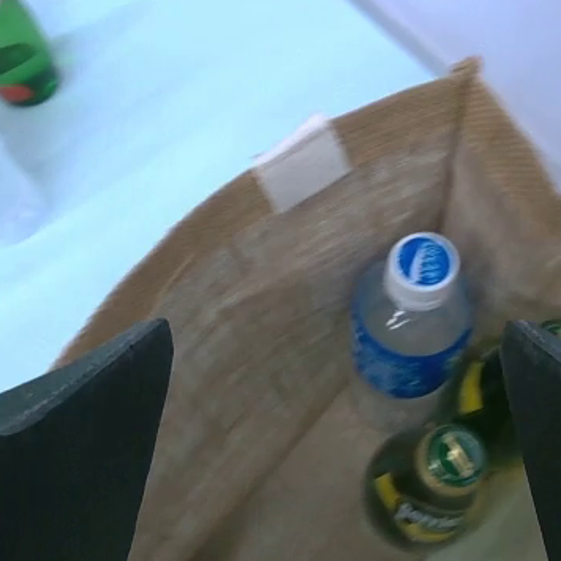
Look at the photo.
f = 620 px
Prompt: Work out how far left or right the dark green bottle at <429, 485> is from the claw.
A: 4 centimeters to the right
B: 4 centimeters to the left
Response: A: 4 centimeters to the right

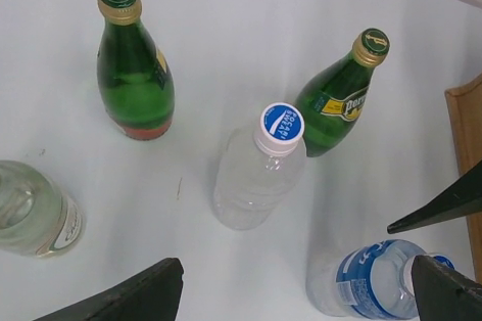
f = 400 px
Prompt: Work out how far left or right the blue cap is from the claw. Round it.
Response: 1 centimeter to the left

